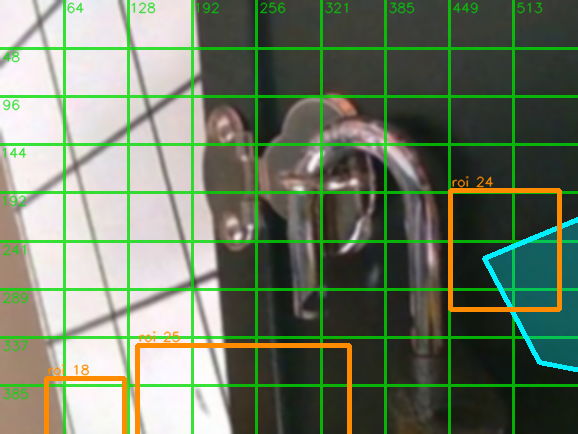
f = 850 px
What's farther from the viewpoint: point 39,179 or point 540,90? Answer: Point 39,179
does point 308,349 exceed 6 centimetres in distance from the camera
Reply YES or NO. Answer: YES
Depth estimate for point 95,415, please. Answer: 60.5 centimetres
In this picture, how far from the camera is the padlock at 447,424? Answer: 8.2 centimetres
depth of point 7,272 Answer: 69.0 centimetres
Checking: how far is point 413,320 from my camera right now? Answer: 10.2 centimetres
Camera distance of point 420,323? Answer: 10.1 centimetres
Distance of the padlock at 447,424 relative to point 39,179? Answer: 57.3 centimetres
